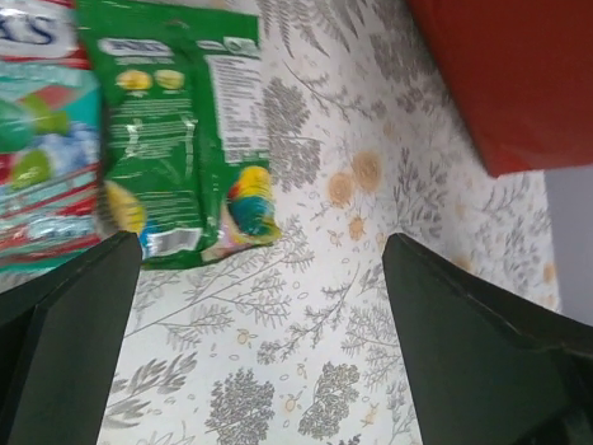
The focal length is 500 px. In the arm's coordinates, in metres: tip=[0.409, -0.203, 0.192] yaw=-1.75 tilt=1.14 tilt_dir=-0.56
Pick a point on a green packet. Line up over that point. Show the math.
Green packet: pixel (177, 69)
Spot straight below the gripper: (67, 241)
Gap right in the picture: about 0.046 m
Gap up in the picture: about 0.103 m
Picture right, in the arm's axes = (cos(yaw), sin(yaw)) = (cos(-1.75), sin(-1.75)) = (-0.178, -0.984)
Picture up, in the arm's axes = (-sin(yaw), cos(yaw)) = (0.984, -0.178)
Move = gap right * picture right + gap up * picture up = 0.046 * (-0.178, -0.984) + 0.103 * (0.984, -0.178) = (0.093, -0.064) m
Goal = tip + move = (0.409, -0.203) + (0.093, -0.064) = (0.502, -0.267) m
Length of the move = sqrt(0.093^2 + (-0.064)^2) = 0.113 m
Already lined up (within 0.02 m)? 0.113 >= 0.02, so no
